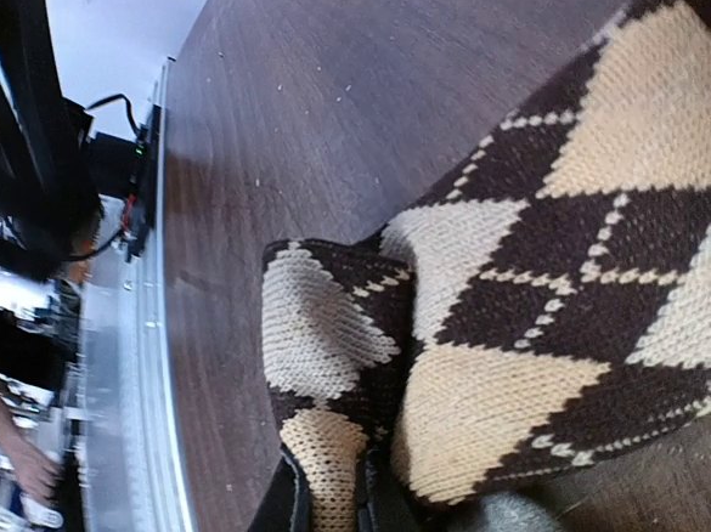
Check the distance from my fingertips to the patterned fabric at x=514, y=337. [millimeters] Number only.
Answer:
54
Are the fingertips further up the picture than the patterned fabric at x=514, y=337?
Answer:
no
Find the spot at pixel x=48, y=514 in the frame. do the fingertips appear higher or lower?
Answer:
higher
